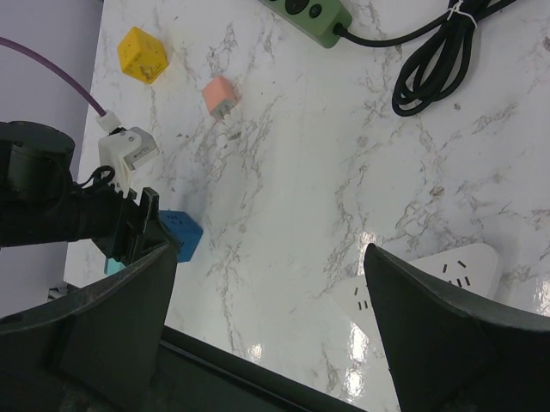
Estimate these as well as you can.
Estimate the camera-relative 3D coordinates of the white power strip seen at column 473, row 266. Units: mm. Axes: x forward, y right, z up.
(271, 162, -49)

Give the 3D coordinates of the blue cube socket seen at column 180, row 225 relative to the camera origin, in mm, with the axis convention x forward, y right, z up.
(487, -134, -27)

